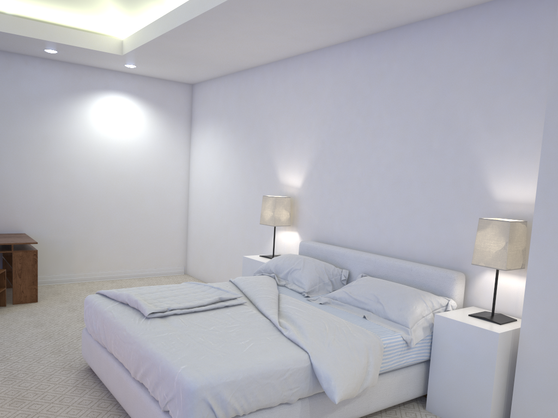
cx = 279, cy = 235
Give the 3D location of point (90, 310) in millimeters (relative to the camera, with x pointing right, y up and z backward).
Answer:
(-1197, -480, -3059)

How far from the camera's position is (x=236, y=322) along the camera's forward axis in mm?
2716

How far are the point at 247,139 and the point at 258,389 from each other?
3548 millimetres

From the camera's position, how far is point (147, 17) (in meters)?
4.46

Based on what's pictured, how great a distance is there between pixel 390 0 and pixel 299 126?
5.28 feet

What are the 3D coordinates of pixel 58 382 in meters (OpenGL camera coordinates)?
(-1.38, -0.93, -3.02)

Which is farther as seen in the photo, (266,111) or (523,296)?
(266,111)

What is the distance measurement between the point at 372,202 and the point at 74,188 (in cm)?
358

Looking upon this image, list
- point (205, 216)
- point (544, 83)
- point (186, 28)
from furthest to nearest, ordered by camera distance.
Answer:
point (205, 216) > point (186, 28) > point (544, 83)

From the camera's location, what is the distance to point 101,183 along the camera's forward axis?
5.74 metres

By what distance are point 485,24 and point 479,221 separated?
1.26 m

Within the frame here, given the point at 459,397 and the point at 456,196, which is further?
the point at 456,196

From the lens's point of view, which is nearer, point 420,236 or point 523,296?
point 523,296

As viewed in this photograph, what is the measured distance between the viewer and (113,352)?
2707mm

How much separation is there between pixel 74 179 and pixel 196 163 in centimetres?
148

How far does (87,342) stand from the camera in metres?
3.12

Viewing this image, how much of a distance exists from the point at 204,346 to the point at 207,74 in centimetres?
408

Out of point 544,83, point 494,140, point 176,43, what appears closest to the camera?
point 544,83

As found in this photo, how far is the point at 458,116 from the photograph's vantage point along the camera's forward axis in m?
3.17

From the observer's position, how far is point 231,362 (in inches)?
85.3

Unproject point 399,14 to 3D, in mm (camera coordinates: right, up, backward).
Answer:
(818, 1502, -3284)

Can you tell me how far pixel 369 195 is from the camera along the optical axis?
12.5 feet

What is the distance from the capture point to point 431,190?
11.0ft
